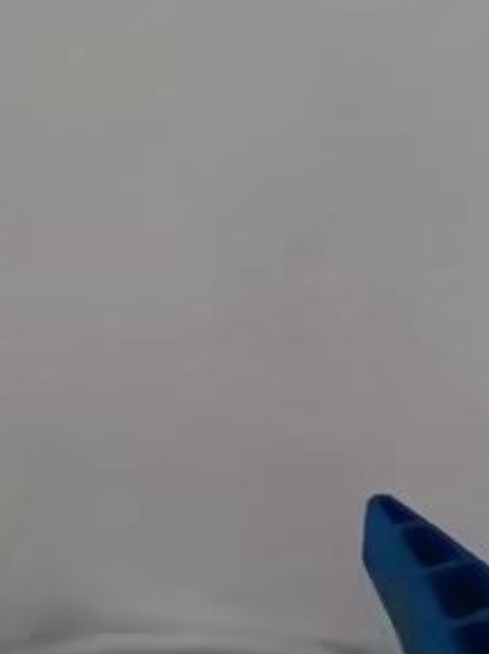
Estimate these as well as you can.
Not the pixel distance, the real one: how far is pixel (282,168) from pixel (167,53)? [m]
0.036 m
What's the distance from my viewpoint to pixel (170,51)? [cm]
19.1 cm
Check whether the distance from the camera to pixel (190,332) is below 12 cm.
No
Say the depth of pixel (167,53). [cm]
19.1 cm
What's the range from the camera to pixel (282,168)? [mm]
200 mm
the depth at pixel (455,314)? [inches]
8.4 in
